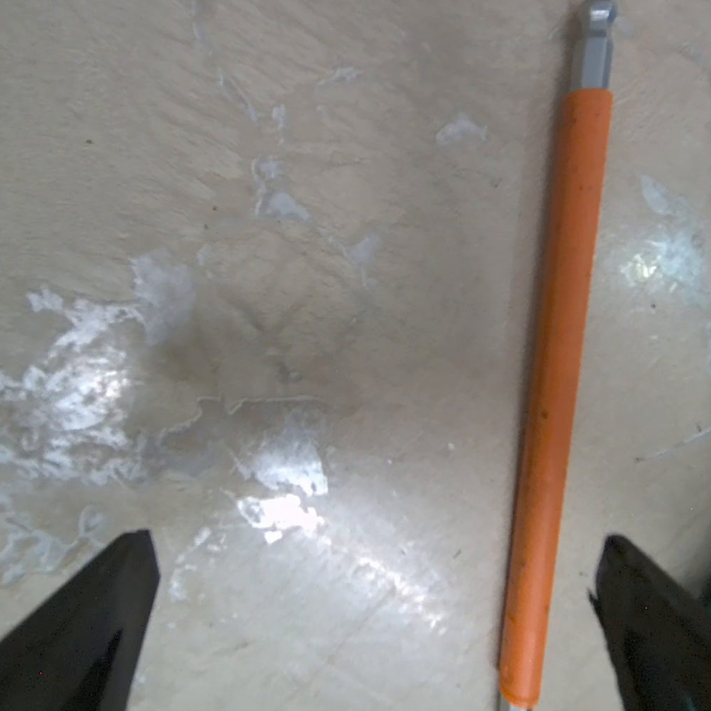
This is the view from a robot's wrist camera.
- the orange-sleeved hex key seen at (558,361) horizontal side vs hand: right
- the orange-sleeved hex key seen at (558,361) vertical alignment error from the gripper's centerline, hand camera: 2 cm up
- gripper advance needed to reach the orange-sleeved hex key seen at (558,361): 4 cm
